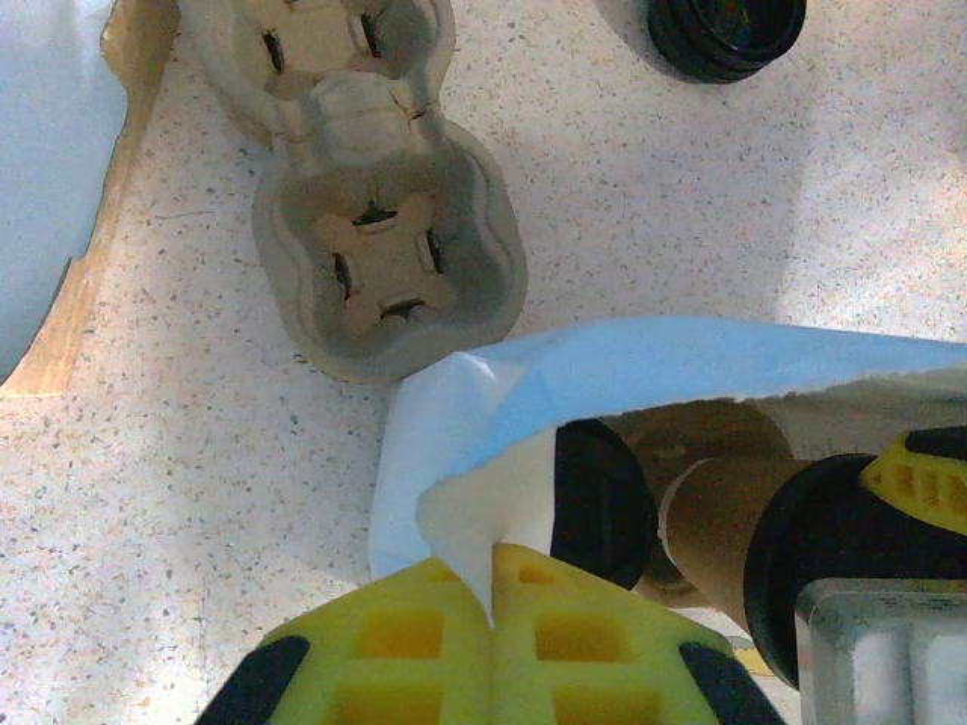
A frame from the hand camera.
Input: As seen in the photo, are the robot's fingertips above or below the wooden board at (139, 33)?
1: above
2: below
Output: 2
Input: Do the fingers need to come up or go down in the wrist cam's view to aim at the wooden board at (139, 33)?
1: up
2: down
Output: 1
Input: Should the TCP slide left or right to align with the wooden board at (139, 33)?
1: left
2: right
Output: 1
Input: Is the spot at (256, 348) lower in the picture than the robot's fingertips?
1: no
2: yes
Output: 1
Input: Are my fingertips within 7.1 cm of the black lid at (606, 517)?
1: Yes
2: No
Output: 2
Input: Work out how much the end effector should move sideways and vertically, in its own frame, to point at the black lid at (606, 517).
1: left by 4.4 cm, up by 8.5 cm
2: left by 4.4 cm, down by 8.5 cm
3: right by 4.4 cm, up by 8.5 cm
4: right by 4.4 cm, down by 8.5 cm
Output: 4
